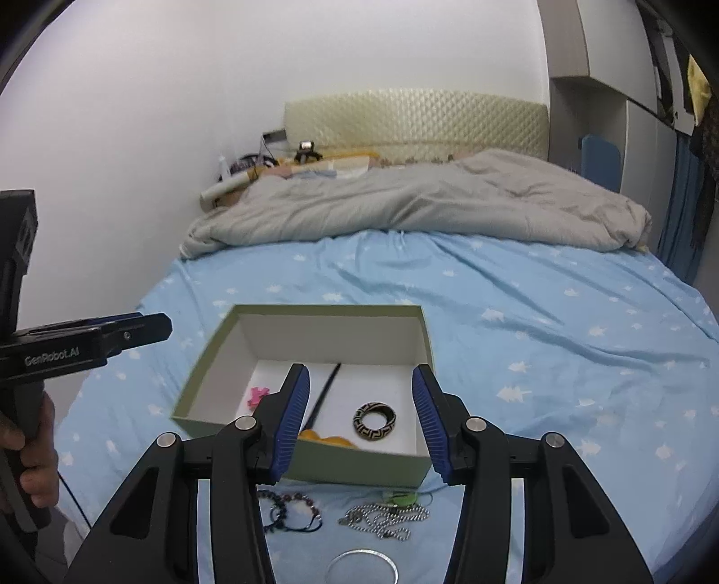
1. Depth to the spot at x=499, y=328, please. Round it. Tell me briefly.
Around 39 centimetres.
2. Kindly provide the distance between the spot at x=319, y=451 and the spot at x=539, y=198. Round it. Tell me briefly.
Straight line: 97 centimetres.
3. Would you say the spot at x=319, y=451 or the spot at x=492, y=81 is farther from the camera? Tell me briefly.
The spot at x=492, y=81, I'd say.
4. Please identify which of the spot at x=236, y=117 and the spot at x=539, y=198 is nearest the camera. Tell me briefly.
The spot at x=539, y=198, it seems.
5. The spot at x=317, y=327 vs the spot at x=324, y=122, which is nearer the lens? Tell me briefly.
Closer: the spot at x=317, y=327
6. How long would a straight line from the spot at x=492, y=81 to the spot at x=236, y=117 be? Round it. Tell me briefly.
Somewhere around 174 centimetres.
